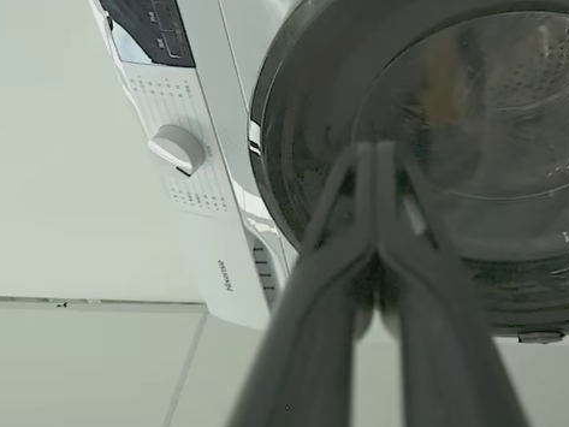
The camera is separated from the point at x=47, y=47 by 1236 mm.
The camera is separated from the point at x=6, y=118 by 1392 mm.
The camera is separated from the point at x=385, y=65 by 475 mm.
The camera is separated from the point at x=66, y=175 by 1481 mm.
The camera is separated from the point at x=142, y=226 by 1566 mm.
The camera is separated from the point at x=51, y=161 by 1462 mm.
